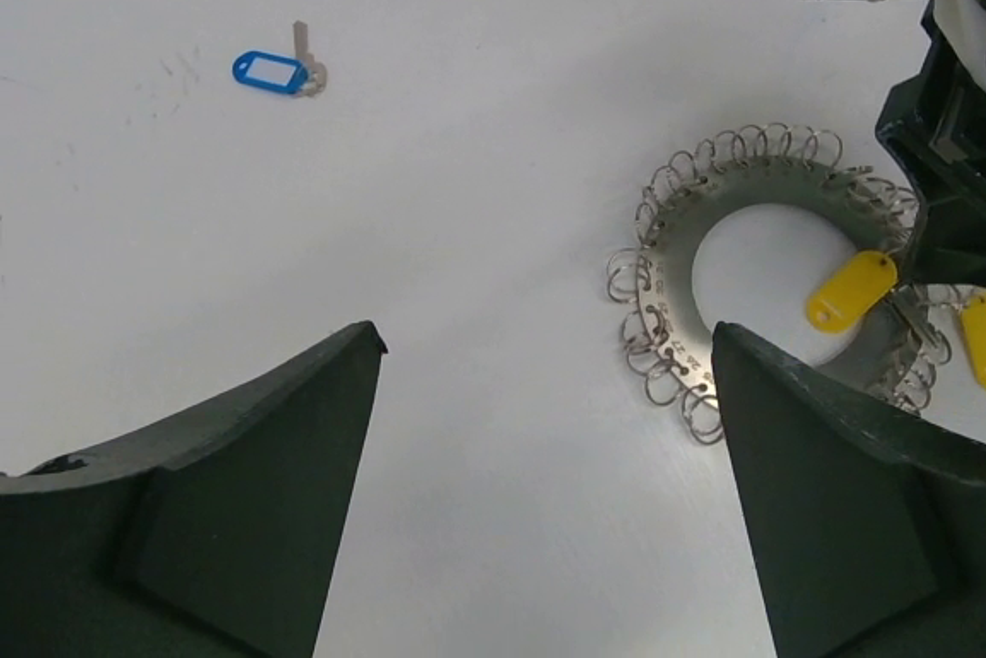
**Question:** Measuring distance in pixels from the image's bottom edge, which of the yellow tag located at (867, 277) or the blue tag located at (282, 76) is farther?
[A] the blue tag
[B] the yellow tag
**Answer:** A

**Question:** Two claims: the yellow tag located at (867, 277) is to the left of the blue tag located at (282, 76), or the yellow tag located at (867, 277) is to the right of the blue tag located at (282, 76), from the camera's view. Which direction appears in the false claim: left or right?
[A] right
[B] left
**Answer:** B

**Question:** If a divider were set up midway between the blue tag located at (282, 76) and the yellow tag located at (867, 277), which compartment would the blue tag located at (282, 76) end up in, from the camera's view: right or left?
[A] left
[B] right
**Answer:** A

